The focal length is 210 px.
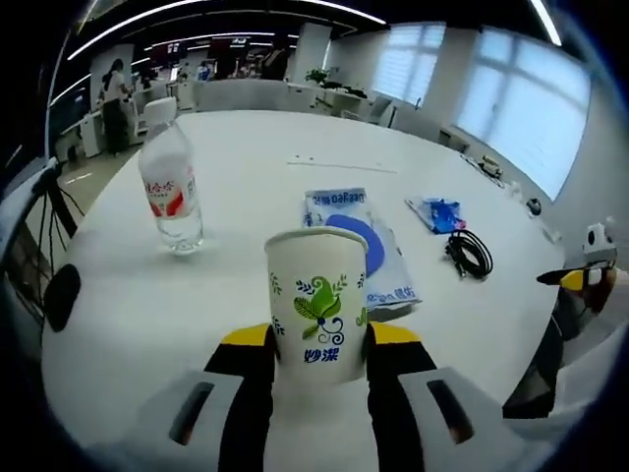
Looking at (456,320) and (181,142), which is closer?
(181,142)

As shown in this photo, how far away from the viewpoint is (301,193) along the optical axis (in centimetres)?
36.1

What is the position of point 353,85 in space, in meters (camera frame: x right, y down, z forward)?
(0.807, -3.634, 4.072)

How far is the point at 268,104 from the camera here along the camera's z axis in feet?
2.983

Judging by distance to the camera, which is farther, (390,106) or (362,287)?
(390,106)

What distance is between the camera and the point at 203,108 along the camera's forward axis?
0.778 metres

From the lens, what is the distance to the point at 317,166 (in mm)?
454

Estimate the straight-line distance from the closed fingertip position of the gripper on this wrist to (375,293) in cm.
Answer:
11.9

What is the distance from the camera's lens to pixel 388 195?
0.423 metres

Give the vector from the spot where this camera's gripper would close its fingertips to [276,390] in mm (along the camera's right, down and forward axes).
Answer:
(-35, 85, 15)

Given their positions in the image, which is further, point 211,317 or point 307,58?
point 307,58

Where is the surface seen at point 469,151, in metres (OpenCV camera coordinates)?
(1.859, -1.025, 1.947)

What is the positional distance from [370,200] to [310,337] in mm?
337

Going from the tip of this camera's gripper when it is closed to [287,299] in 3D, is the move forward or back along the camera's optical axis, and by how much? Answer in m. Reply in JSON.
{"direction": "back", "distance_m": 0.027}

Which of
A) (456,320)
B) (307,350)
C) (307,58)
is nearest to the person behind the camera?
(307,350)

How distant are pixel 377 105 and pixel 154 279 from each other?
9.385 feet

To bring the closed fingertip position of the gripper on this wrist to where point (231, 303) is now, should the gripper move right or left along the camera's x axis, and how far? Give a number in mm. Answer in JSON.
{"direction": "left", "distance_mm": 89}

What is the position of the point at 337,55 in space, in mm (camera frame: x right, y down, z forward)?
(489, -5024, 4219)

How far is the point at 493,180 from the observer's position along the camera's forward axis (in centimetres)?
101.6

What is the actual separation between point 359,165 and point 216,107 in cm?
82.6

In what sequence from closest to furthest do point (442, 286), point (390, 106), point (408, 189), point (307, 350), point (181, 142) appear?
point (307, 350), point (181, 142), point (442, 286), point (408, 189), point (390, 106)

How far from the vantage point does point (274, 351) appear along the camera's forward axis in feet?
0.319

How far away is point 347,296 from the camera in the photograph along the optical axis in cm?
9.7

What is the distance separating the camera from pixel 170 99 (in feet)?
0.378

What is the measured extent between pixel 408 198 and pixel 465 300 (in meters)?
0.258

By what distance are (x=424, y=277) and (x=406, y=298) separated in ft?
0.233

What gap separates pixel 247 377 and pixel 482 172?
1520 mm
